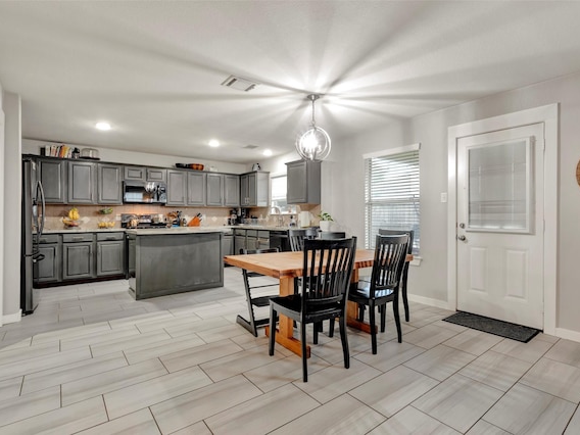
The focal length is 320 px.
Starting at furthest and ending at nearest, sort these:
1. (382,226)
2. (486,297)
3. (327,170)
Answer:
(327,170), (382,226), (486,297)

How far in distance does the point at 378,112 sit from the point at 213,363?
339 centimetres

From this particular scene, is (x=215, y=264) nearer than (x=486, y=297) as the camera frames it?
No

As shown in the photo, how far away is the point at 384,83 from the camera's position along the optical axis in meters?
3.18

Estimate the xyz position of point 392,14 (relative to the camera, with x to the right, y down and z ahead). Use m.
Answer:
(0.67, -1.33, 2.12)

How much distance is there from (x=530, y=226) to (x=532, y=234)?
0.28 feet

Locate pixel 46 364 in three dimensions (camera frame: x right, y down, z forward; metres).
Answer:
(-1.90, 1.14, 2.54)

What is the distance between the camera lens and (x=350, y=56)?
2.65m

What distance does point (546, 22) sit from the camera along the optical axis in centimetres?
219

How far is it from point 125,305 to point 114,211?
9.82 ft

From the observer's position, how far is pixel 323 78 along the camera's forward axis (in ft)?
10.0

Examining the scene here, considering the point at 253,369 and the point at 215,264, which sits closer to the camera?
the point at 253,369

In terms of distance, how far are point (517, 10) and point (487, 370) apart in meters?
2.50

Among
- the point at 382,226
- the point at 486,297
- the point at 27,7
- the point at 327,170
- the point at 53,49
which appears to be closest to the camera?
the point at 27,7

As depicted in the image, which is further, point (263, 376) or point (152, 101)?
point (152, 101)

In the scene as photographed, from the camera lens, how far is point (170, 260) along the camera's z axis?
182 inches

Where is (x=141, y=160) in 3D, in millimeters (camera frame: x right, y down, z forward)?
(-3064, -1167, 6695)

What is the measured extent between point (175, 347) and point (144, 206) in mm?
4650

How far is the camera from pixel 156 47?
2560 mm

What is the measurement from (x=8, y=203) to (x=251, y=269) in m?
2.84

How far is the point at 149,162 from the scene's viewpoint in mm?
6792

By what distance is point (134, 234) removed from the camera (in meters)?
4.45

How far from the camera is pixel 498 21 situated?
2.19 meters
